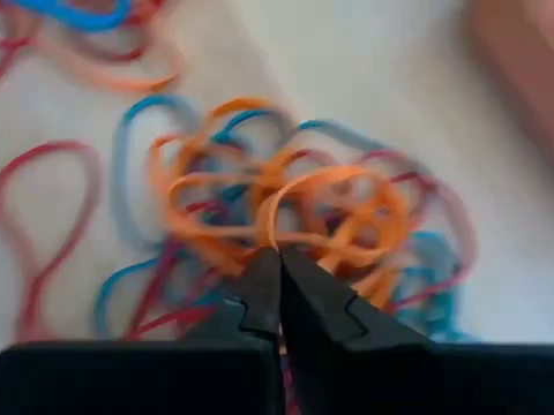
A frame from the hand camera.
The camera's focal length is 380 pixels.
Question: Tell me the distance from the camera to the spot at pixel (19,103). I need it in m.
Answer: 0.144

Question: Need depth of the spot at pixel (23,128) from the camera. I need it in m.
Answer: 0.143

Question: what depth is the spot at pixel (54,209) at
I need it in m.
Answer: 0.141

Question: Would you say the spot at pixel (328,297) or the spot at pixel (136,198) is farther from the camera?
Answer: spot at pixel (136,198)

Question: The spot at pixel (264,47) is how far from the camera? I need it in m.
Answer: 0.162

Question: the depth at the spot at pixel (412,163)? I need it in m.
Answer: 0.166

